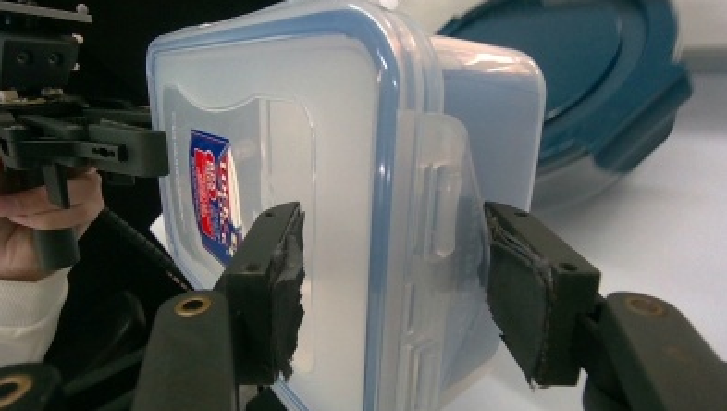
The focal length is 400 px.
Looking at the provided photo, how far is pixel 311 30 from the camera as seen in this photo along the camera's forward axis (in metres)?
0.090

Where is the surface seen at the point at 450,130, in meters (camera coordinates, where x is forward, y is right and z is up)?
(0.080, 0.017, 0.015)

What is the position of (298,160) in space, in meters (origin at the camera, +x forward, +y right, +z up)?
(0.107, -0.017, 0.012)

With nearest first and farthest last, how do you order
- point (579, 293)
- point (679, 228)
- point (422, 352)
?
point (579, 293) < point (422, 352) < point (679, 228)

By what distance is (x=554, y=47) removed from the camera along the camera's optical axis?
0.205 metres

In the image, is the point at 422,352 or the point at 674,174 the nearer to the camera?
the point at 422,352

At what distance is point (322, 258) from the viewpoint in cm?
10.0

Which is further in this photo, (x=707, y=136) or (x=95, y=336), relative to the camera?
(x=95, y=336)

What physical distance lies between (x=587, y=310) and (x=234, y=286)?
0.200 feet

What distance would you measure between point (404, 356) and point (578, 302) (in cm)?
3.7

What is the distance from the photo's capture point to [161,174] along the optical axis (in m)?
0.206

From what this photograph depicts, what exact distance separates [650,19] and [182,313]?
0.730 feet

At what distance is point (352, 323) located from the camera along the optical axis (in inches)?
3.61

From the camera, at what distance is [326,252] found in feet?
0.322

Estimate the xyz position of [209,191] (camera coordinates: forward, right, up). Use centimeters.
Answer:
(19.2, -7.4, 0.7)

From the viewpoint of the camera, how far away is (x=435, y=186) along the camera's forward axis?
0.264ft

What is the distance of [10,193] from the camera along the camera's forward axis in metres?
0.230

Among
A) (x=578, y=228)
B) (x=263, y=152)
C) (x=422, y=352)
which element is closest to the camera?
(x=422, y=352)

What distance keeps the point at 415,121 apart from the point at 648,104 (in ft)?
0.458

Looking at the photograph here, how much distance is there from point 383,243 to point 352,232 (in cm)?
1.1

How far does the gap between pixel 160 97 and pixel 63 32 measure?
0.257 ft

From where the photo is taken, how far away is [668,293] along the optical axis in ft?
0.586
